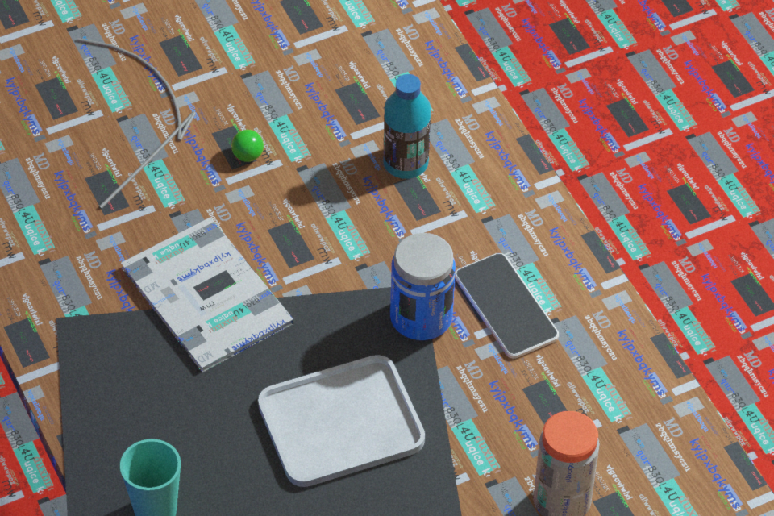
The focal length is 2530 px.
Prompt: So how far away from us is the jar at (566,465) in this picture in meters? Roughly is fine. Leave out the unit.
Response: 2.7

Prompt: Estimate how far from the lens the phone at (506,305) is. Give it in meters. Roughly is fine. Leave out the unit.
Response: 3.0

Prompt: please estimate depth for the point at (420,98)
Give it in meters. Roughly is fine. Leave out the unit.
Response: 3.0

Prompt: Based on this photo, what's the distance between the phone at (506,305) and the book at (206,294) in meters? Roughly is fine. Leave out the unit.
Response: 0.4

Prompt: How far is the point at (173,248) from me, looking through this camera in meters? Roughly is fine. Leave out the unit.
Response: 3.0

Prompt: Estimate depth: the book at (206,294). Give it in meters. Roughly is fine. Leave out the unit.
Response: 3.0

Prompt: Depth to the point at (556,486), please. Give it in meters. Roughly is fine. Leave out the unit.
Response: 2.8

